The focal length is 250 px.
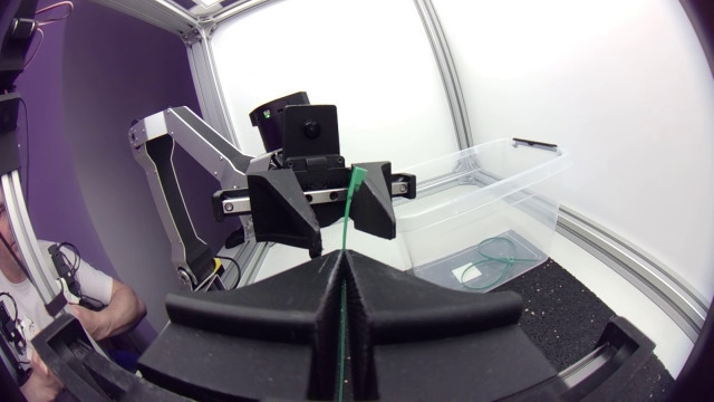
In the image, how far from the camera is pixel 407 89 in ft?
2.394

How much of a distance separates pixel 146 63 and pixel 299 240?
207.9 cm

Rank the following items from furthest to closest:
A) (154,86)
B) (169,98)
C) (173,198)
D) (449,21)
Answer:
(169,98)
(154,86)
(449,21)
(173,198)

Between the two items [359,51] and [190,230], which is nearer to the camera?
[190,230]

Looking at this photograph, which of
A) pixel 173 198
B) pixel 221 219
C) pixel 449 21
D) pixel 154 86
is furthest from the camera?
pixel 154 86

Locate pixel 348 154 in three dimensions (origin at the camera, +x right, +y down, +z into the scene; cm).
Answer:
(0.7, -10.4, 77.6)

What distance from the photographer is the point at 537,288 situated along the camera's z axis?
0.269 meters

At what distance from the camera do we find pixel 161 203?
0.367m

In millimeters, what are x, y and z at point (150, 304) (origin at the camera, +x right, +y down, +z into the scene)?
(-1177, 695, 1060)

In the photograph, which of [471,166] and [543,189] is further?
[471,166]

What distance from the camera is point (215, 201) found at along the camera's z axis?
16.9 cm

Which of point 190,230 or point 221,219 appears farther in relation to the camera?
point 190,230

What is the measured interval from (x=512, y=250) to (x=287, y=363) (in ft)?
1.167

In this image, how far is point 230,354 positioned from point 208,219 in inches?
77.88

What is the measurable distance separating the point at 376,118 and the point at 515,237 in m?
0.563

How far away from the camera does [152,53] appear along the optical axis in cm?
131.7

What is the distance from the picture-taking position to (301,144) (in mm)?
207

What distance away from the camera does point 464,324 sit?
0.117 ft

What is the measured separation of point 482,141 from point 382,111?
32.4 centimetres

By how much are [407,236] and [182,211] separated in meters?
0.391

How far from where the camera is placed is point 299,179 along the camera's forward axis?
0.192 m

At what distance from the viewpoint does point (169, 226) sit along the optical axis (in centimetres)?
37.5

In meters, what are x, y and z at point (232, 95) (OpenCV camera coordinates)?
(-0.362, -0.296, 0.712)
